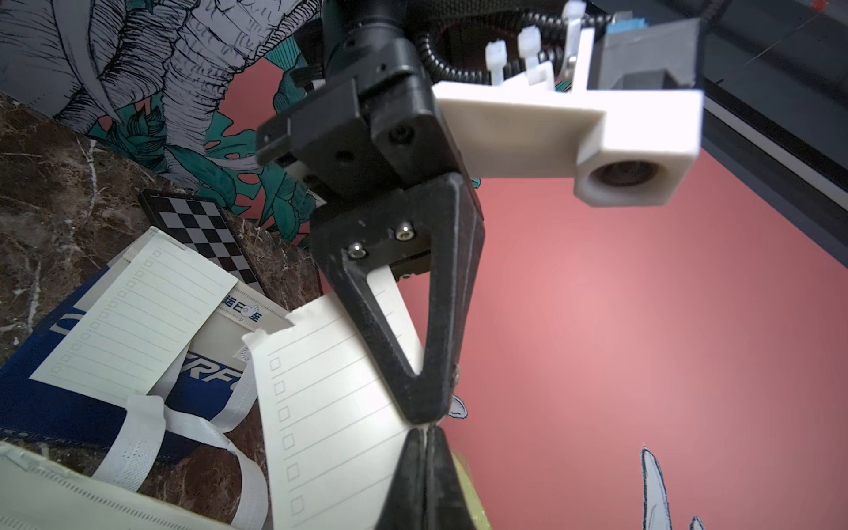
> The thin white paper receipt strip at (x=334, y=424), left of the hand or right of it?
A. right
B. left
B. left
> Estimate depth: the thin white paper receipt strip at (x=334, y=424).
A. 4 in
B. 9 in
A. 4 in
